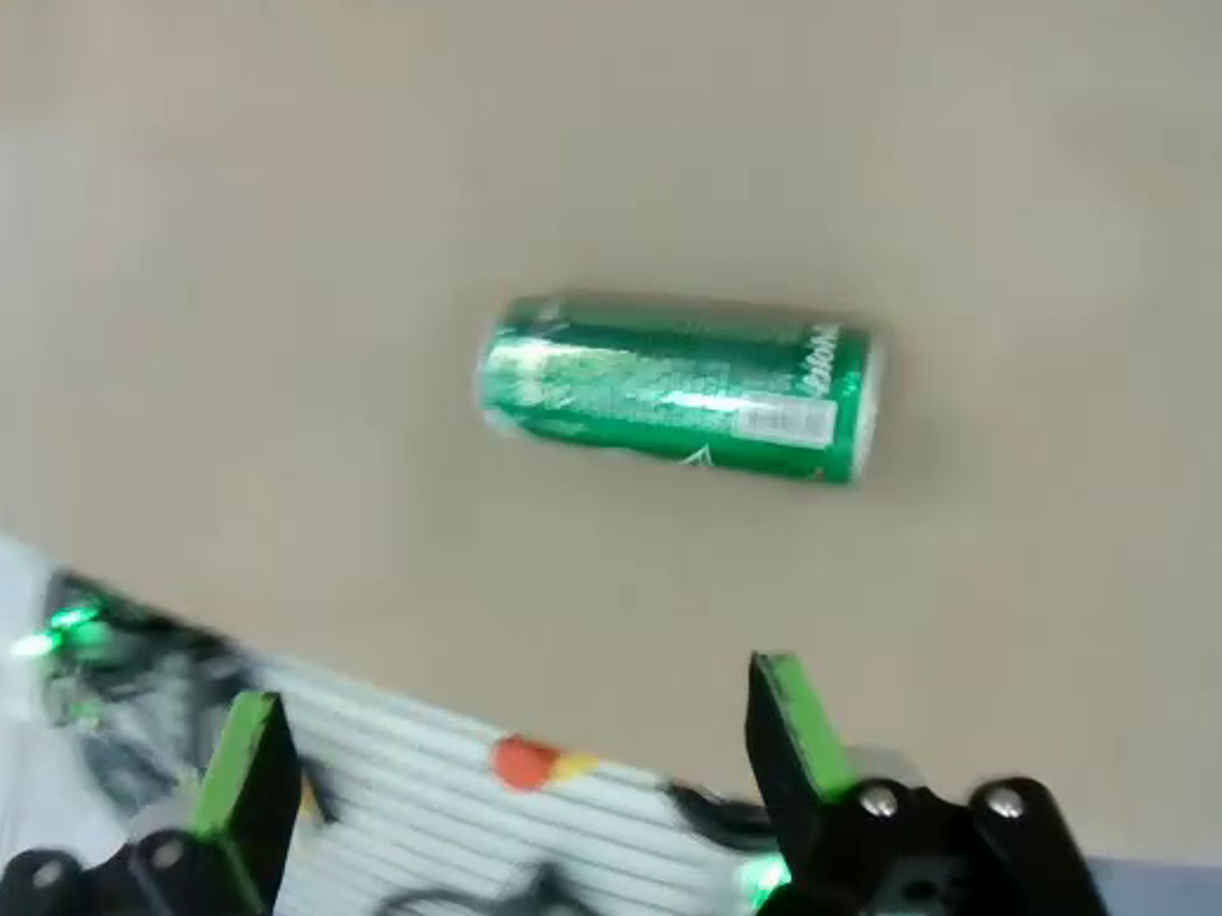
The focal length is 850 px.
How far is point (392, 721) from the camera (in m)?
0.628
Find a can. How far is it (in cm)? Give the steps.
Position in the image: (676, 387)
Endpoints: (483, 350), (877, 407)
Apparent size = sqrt((877 - 483)^2 + (407 - 350)^2) = 398 px
True size: about 13.5 cm
Depth = focal length * true size / apparent size = 850 * 13.5 / 398 = 28.8 cm
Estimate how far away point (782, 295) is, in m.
0.295
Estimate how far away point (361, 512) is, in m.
0.404
